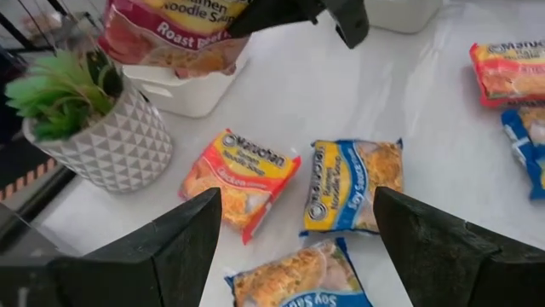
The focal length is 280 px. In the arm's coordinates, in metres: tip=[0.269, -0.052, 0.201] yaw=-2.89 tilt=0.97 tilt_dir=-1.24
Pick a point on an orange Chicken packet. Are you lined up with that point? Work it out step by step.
Orange Chicken packet: pixel (241, 178)
Spot straight below the gripper: (311, 288)
Error right in the picture ≈ -0.077 m
Error up in the picture ≈ 0.128 m
Picture right, in the arm's axes = (cos(yaw), sin(yaw)) = (cos(-2.89), sin(-2.89)) = (-0.969, -0.249)
Picture up, in the arm's axes = (-sin(yaw), cos(yaw)) = (0.249, -0.969)
Move = error right × picture right + error up × picture up = -0.077 × (-0.969, -0.249) + 0.128 × (0.249, -0.969) = (0.106, -0.105) m
New position = tip + move = (0.269, -0.052) + (0.106, -0.105) = (0.375, -0.157) m
Length of the move = √(0.106² + (-0.105)²) = 0.149 m
Lined up (within 0.02 m)? 0.149 ≥ 0.02, so no
